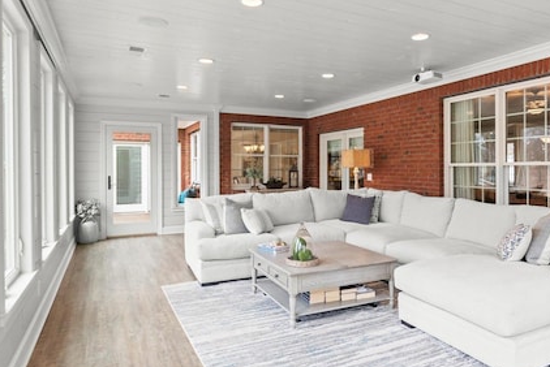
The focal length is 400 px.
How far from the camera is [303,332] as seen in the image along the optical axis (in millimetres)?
3091

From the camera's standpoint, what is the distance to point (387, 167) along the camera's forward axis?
20.6 feet

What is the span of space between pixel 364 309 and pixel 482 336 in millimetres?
1214

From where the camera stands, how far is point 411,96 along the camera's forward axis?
5.71 metres

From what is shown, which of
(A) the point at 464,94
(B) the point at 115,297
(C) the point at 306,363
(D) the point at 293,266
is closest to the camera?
(C) the point at 306,363

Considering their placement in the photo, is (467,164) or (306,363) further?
(467,164)

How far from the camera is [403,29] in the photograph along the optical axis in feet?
11.3

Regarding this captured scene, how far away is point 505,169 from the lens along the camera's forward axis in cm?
451

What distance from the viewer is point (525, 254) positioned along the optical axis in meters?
3.07

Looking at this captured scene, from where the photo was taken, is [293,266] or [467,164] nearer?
[293,266]

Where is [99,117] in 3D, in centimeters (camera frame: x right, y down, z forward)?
(-306, -117, 729)

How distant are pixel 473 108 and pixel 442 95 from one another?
0.46 m

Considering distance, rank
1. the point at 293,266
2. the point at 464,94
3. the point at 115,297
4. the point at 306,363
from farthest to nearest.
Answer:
the point at 464,94, the point at 115,297, the point at 293,266, the point at 306,363

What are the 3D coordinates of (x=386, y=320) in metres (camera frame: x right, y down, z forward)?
(0.91, 1.11, 3.25)

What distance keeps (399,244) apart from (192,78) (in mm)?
3533

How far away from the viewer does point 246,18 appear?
329 centimetres

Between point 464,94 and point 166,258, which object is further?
point 166,258

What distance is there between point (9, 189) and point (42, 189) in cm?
97

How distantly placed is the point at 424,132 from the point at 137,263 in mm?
4272

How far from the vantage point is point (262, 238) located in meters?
4.61

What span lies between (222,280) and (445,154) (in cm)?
328

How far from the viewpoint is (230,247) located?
173 inches

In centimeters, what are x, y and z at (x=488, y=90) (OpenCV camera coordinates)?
(257, -112, 460)
